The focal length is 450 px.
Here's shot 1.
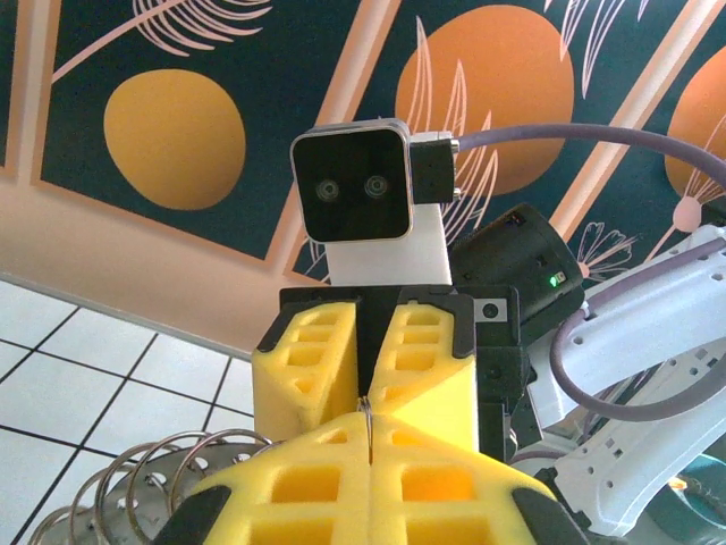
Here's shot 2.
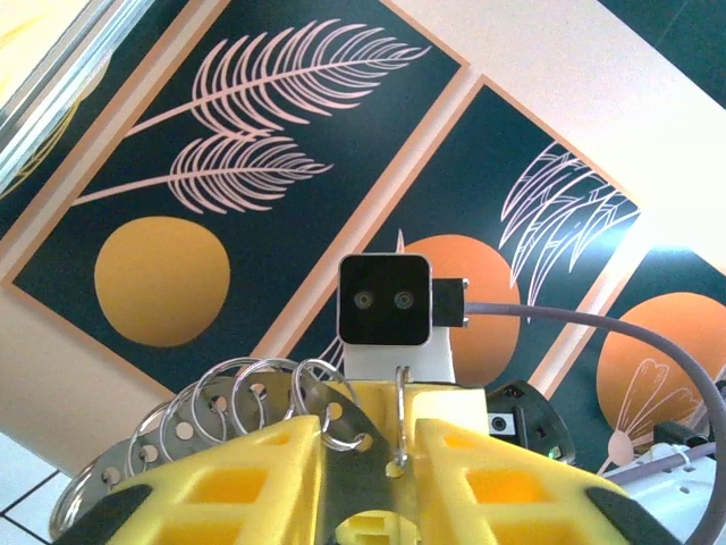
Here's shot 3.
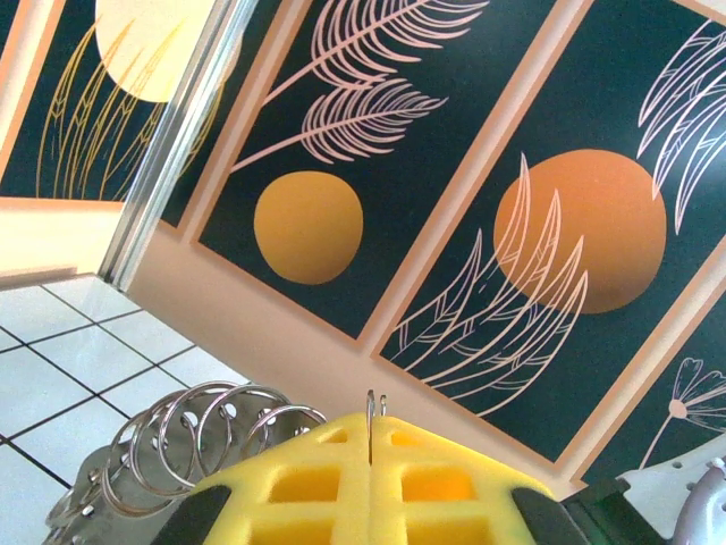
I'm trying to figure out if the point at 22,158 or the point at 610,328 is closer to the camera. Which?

the point at 22,158

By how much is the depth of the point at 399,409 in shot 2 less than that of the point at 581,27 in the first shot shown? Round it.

0.42 m

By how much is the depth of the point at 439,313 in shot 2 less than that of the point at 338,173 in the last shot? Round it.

0.47 m

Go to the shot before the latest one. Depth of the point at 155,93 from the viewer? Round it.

approx. 0.60 m

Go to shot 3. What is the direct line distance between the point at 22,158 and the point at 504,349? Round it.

approx. 0.67 m

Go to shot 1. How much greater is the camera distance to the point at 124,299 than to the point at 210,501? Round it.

approx. 0.60 m

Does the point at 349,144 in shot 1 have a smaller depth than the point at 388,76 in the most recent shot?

yes

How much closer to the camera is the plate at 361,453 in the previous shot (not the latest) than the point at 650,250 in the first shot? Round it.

0.55 m

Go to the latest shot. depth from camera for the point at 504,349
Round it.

approx. 0.66 m

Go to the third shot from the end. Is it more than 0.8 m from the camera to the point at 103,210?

no

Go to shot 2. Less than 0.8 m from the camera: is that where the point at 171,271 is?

yes

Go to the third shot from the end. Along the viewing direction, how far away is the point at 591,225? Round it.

approx. 0.64 m

